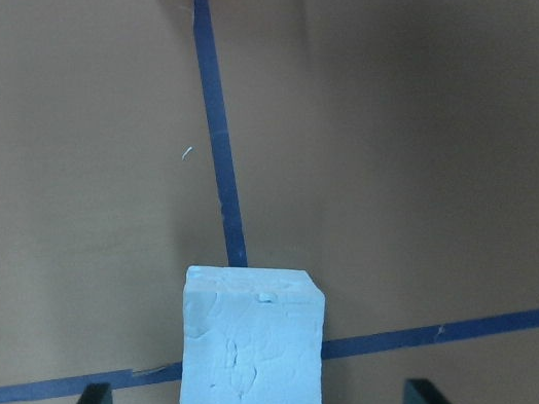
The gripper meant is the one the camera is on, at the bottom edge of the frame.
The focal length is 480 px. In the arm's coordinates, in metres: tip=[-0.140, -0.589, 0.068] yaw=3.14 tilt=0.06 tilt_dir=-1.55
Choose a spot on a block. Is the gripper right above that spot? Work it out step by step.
Block: pixel (251, 354)
Spot straight below the gripper: (249, 358)
Offset right in the image: about 0.001 m
Offset up in the image: about 0.002 m
Image right, in the arm's axes = (cos(yaw), sin(yaw)) = (cos(3.14), sin(3.14)) = (-1.000, 0.002)
Image up, in the arm's axes = (-sin(yaw), cos(yaw)) = (-0.002, -1.000)
Move = offset right * image right + offset up * image up = 0.001 * (-1.000, 0.002) + 0.002 * (-0.002, -1.000) = (-0.001, -0.002) m
Target = tip + move = (-0.140, -0.589) + (-0.001, -0.002) = (-0.141, -0.591) m
Length of the move = sqrt((-0.001)^2 + (-0.002)^2) = 0.002 m
Lined up (within 0.02 m)? 0.002 < 0.02, so yes
